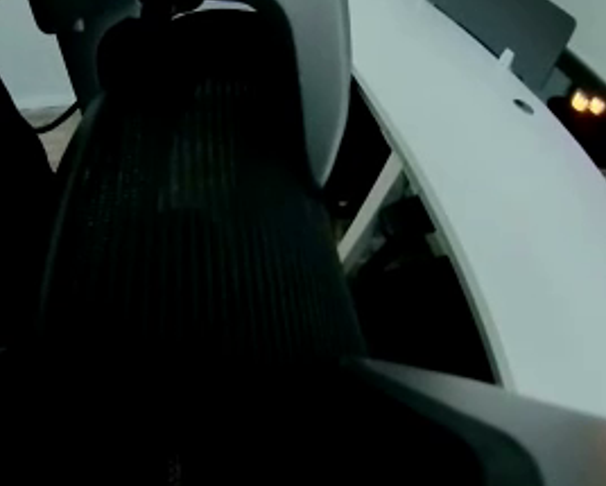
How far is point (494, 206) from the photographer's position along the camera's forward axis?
2.182ft

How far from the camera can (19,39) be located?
1048 mm

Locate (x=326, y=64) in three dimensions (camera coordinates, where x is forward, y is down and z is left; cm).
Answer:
(12.2, -6.7, -1.2)

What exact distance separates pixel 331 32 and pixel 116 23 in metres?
0.088

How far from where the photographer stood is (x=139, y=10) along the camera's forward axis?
106 mm

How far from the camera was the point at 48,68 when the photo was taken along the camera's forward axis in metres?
1.223

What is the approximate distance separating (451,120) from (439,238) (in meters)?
0.325

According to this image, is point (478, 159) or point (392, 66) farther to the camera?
point (392, 66)

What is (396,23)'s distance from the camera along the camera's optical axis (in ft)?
3.476

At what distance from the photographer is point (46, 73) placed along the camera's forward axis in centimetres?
123.5

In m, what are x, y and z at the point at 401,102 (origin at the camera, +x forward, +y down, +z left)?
(0.787, -0.317, -0.243)

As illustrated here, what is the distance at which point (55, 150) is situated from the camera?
1.299 meters

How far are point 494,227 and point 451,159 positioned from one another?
0.539 feet

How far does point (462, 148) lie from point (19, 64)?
6.272ft

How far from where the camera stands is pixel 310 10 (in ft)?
0.352

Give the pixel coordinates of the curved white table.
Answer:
(516, 143)
